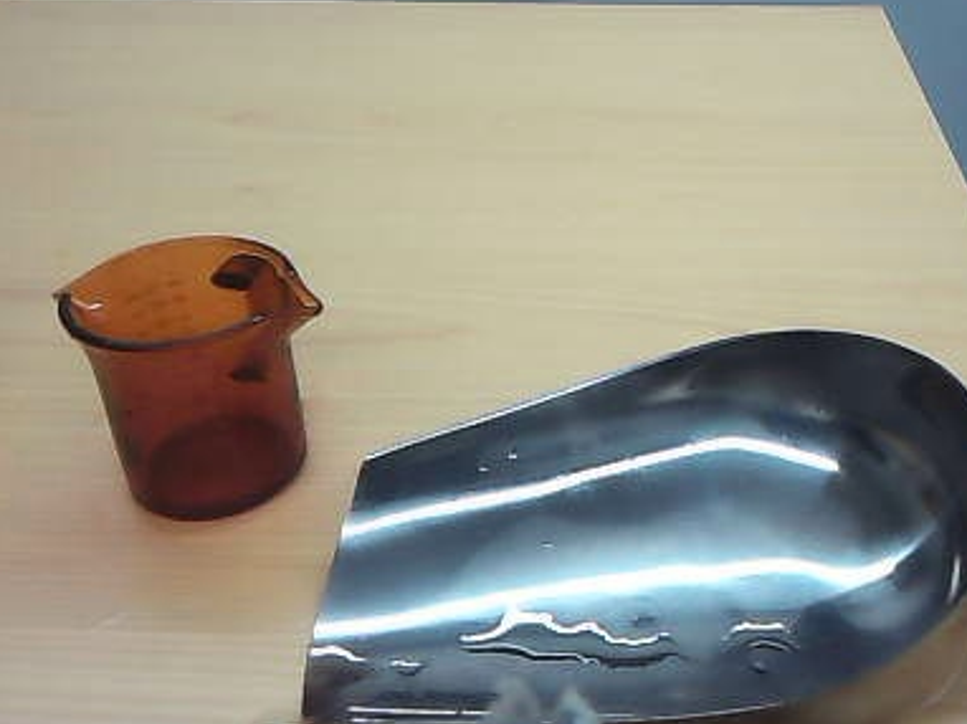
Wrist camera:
**Question:** What's the span of the measuring cup at (186, 416) along its longest direction, in inches? Answer in a sentence.
**Answer:** Physically, the measuring cup at (186, 416) is about 3.2 inches in length.

